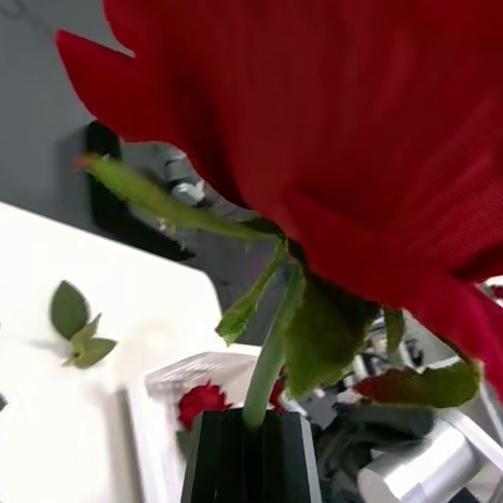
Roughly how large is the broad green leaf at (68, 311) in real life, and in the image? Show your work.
Physical size ≈ 5.0 cm
Endpoints: (53, 296), (83, 326)
Size in pixels = √((83 - 53)² + (326 - 296)²) = 42 px
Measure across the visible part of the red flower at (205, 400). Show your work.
Physical size ≈ 7.5 cm
Endpoints: (178, 416), (223, 391)
Size in pixels = √((223 - 178)² + (416 - 391)²) = 51 px
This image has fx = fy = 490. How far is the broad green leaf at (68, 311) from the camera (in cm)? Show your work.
Depth = focal length · physical size / size in pixels = 490 · 5.0 / 42 = 58.3 cm
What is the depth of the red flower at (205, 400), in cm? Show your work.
Depth = focal length · physical size / size in pixels = 490 · 7.5 / 51 = 72.1 cm
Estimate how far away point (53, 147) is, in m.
2.07
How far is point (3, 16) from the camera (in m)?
2.10
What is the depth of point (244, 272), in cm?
392.9
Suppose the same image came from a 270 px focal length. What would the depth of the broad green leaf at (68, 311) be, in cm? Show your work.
Depth = focal length · physical size / size in pixels = 270 · 5.0 / 42 = 32.1 cm
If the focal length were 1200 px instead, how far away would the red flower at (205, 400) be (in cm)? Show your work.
Depth = focal length · physical size / size in pixels = 1200 · 7.5 / 51 = 176.5 cm
